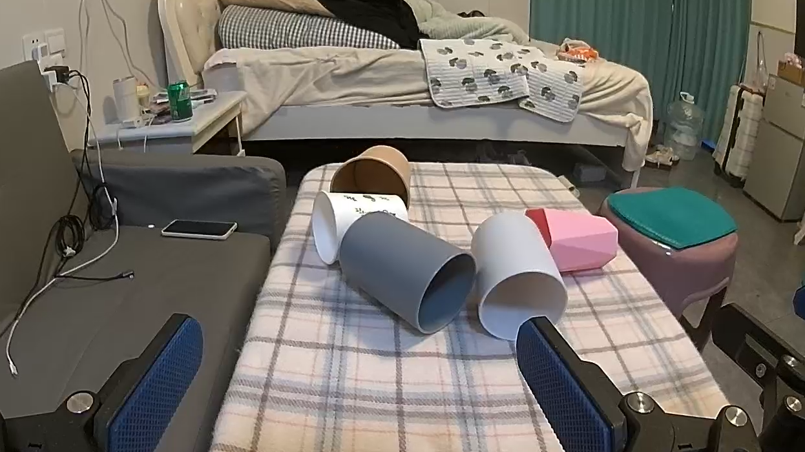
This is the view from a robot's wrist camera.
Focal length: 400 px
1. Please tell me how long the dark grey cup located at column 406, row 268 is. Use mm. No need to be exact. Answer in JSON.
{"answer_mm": 115}
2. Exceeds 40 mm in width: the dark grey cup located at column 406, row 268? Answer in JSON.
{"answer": true}
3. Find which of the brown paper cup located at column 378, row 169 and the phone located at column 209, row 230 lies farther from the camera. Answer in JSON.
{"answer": "phone"}
